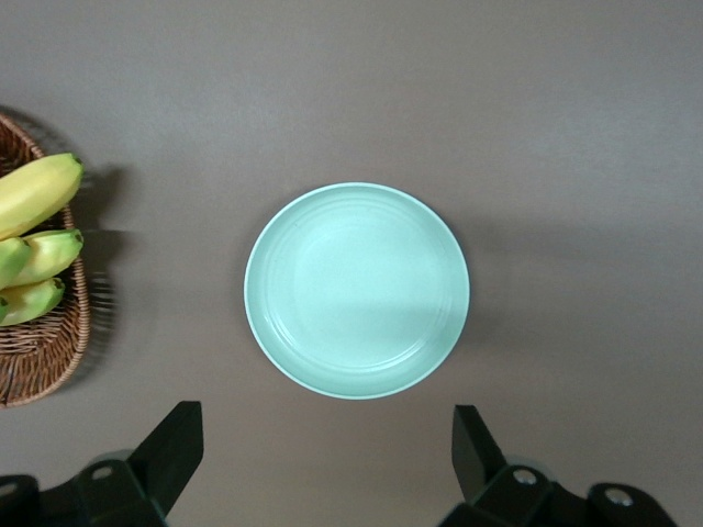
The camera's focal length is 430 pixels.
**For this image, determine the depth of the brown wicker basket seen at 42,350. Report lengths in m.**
0.409 m

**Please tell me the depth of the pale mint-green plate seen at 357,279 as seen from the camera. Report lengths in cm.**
39.4 cm

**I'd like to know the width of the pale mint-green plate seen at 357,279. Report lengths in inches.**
7.8 in

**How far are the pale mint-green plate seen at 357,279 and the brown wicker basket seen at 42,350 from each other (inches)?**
12.3 in

